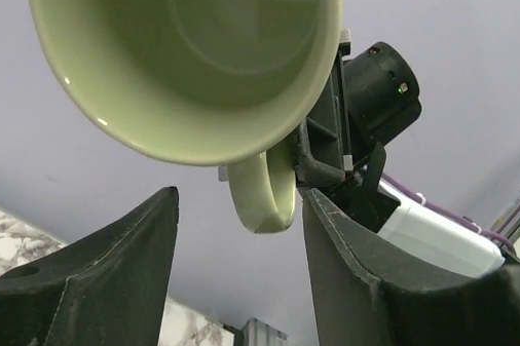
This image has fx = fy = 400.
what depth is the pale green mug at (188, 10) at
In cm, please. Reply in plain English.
Estimated at 16 cm.
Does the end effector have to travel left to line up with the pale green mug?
Yep
